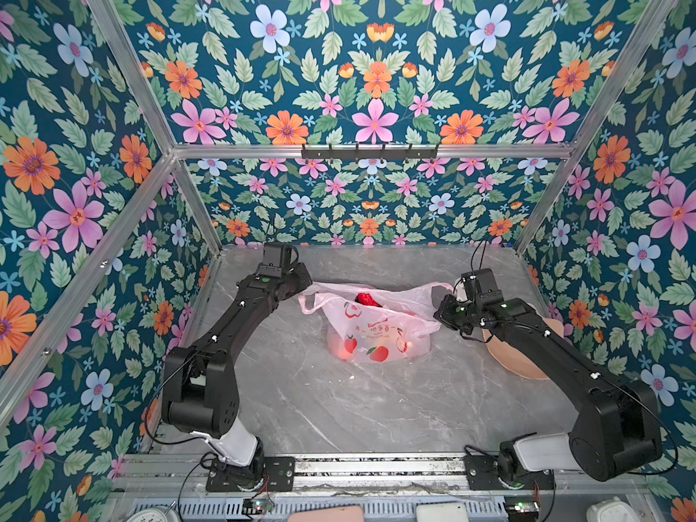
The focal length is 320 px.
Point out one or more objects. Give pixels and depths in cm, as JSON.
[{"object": "black hook rail", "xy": [357, 153], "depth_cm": 93.9}]
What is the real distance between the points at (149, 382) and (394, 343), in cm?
69.5
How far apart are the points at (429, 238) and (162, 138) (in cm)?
93.5
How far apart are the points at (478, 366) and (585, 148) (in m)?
0.708
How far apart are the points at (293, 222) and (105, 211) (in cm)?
57.3
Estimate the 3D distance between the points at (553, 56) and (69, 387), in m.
1.315
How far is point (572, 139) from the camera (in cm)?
93.5
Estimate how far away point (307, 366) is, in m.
0.929
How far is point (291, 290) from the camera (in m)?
0.811
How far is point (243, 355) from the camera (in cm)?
95.8
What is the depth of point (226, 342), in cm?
49.6
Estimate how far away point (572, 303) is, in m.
0.993
